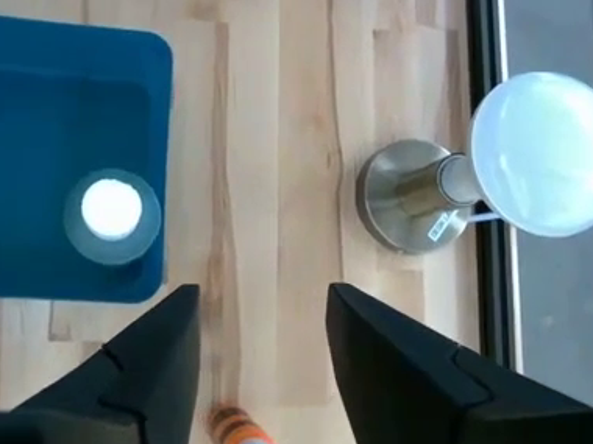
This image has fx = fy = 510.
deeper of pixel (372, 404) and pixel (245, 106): Pixel (245, 106).
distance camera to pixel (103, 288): 365mm.
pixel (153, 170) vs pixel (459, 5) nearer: Pixel (153, 170).
